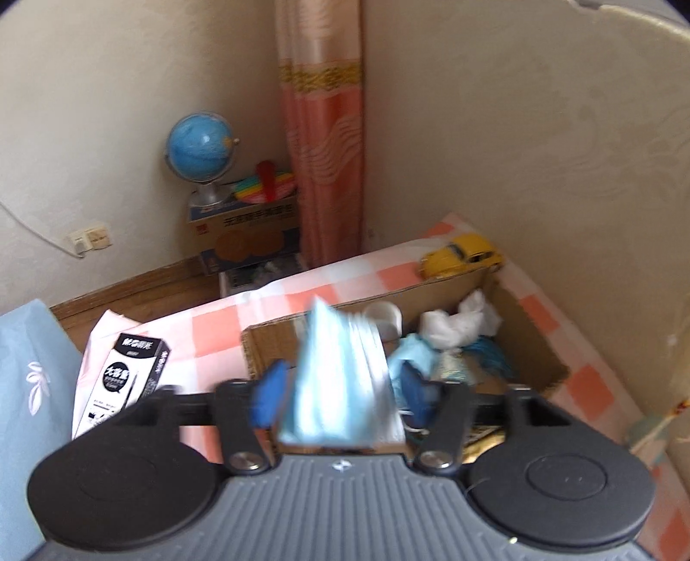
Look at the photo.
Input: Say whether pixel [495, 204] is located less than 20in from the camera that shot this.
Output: yes
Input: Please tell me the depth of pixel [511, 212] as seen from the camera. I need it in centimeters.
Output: 38.3
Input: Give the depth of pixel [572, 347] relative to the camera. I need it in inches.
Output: 11.4
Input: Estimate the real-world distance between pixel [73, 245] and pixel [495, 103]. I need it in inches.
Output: 52.8
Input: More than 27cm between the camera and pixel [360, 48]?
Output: yes
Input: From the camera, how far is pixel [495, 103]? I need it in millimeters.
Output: 336
